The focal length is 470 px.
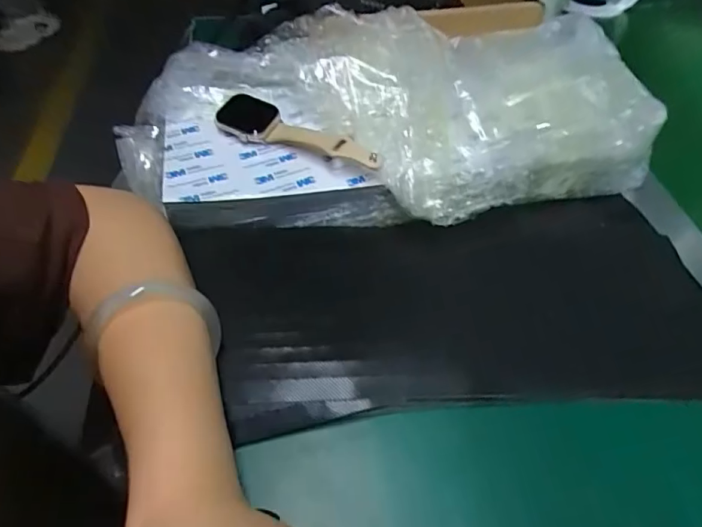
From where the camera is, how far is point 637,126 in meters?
0.314

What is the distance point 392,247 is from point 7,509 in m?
0.302

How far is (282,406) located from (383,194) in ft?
0.505

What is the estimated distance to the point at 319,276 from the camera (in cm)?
38.1

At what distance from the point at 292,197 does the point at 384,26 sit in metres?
0.151

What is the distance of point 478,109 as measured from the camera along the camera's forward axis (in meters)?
0.359

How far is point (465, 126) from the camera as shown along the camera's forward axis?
13.84 inches

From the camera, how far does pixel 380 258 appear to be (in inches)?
14.63

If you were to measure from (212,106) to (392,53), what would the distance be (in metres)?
0.139

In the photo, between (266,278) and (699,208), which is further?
(699,208)

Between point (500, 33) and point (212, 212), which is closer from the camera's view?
point (212, 212)

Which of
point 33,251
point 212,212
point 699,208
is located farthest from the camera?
point 699,208

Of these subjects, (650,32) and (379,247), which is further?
(650,32)

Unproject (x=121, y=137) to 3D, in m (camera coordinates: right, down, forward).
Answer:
(-0.171, -0.094, 0.351)

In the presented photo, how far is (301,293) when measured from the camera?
0.393 meters

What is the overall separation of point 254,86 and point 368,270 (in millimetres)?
169

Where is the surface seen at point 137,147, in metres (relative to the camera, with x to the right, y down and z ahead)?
(-0.160, -0.087, 0.354)

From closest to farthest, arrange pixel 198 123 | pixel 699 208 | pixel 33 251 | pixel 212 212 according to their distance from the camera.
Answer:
pixel 33 251, pixel 212 212, pixel 198 123, pixel 699 208

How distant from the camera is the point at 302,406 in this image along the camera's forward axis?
0.828ft

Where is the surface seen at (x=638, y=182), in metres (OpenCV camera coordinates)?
(0.222, -0.062, 0.364)

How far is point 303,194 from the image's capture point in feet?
1.033

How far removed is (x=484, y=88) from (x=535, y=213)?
4.08 inches

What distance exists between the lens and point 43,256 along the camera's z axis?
0.799 feet
